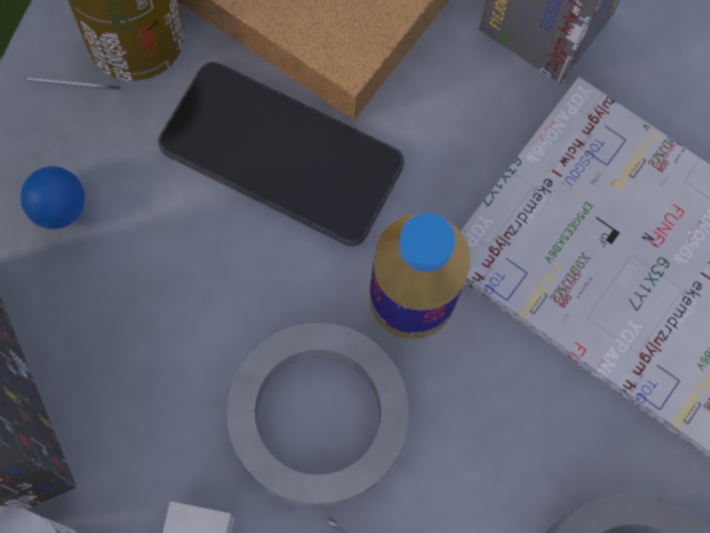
depth of the phone near (282, 153)
(in mm) Roughly is fine. -> 795
depth of the ball near (52, 198)
(in mm) Roughly is fine. -> 750
depth of the surface at (219, 478)
(in mm) Roughly is fine. -> 741
